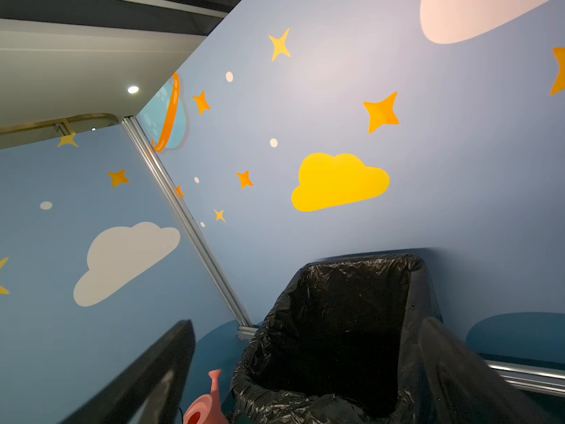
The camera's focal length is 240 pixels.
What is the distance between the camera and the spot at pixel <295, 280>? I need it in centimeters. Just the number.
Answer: 55.4
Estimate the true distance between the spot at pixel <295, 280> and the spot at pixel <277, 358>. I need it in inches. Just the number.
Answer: 5.8
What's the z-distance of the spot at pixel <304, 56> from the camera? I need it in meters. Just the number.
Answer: 0.436
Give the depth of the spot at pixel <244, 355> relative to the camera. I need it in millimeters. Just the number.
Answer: 440
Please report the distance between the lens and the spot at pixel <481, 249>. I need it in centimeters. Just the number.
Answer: 42.8
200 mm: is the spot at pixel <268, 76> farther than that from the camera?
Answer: yes
